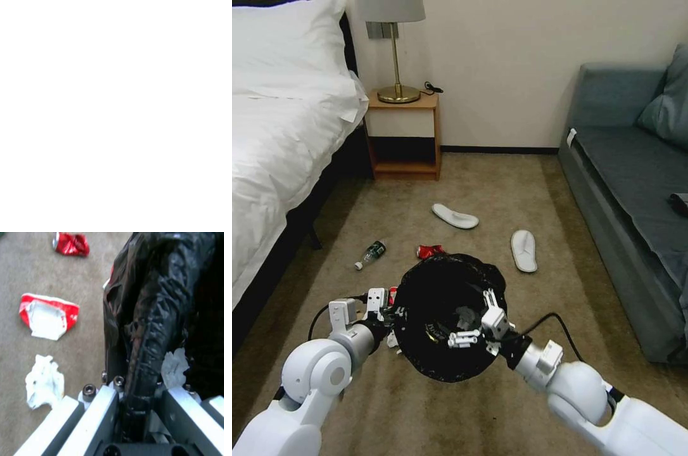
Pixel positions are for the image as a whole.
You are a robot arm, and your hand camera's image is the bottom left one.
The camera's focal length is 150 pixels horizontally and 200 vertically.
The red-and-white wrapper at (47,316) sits 0.411 m from the camera.
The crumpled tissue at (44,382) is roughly 0.090 m across.
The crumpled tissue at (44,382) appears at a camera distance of 0.370 m.
